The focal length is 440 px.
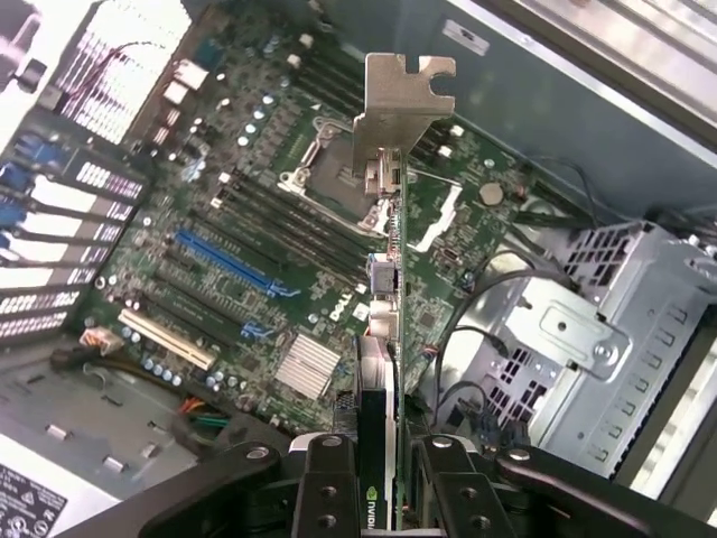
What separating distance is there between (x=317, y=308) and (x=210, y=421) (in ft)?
0.41

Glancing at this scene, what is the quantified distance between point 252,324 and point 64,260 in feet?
0.49

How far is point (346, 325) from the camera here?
38.3 centimetres

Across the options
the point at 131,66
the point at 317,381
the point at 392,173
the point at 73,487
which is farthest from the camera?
the point at 317,381

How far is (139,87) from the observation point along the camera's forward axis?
0.33 m

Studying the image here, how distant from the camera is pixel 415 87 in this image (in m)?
0.12

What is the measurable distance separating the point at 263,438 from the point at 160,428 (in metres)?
0.08

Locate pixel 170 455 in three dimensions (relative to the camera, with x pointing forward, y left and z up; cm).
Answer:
(29.8, 12.7, -12.3)

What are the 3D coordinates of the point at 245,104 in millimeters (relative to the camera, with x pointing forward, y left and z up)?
(380, 96, 146)

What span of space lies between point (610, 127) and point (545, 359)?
0.17 metres

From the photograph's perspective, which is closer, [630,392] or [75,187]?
[75,187]

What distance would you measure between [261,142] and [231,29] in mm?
98

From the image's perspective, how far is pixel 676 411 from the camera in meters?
0.30

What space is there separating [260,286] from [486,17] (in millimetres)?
253

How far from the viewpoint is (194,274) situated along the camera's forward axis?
14.93 inches

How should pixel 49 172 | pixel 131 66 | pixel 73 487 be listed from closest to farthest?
pixel 73 487 → pixel 49 172 → pixel 131 66

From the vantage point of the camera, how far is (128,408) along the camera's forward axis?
323 mm

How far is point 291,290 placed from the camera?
0.37 m

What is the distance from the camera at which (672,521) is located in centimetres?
7.6

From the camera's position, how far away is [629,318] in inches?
12.24

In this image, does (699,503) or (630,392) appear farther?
(630,392)

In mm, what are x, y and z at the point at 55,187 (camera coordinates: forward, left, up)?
(272, 189, 54)

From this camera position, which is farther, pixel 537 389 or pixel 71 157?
pixel 537 389
